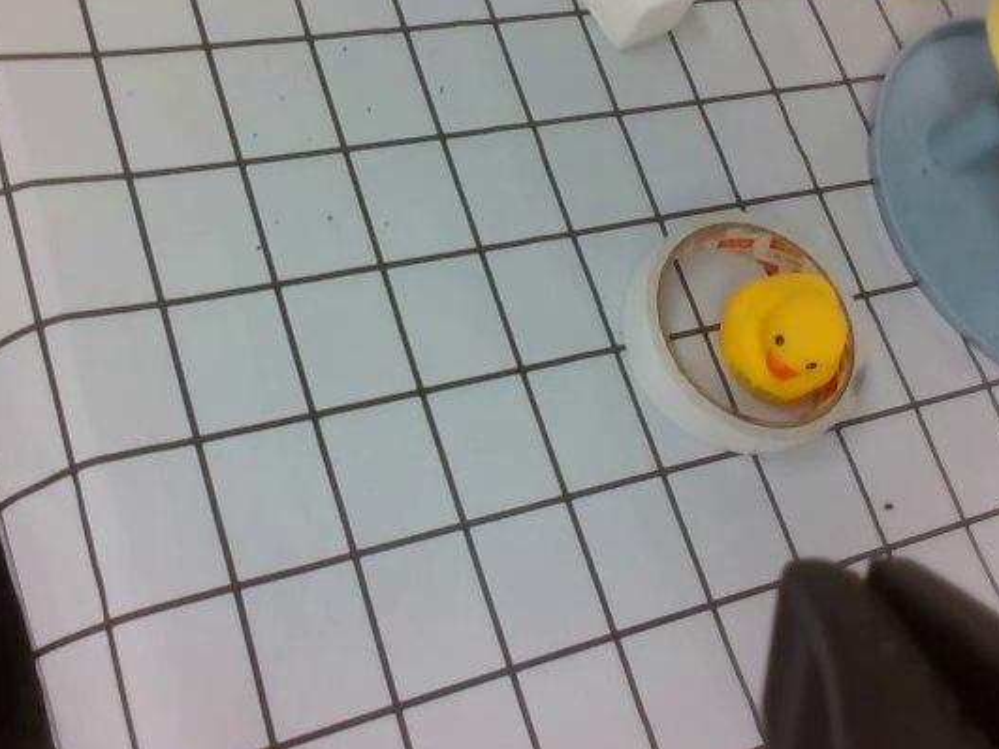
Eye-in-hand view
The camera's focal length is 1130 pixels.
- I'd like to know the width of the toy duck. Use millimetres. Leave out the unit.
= 40
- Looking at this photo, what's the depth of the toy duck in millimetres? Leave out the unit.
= 382
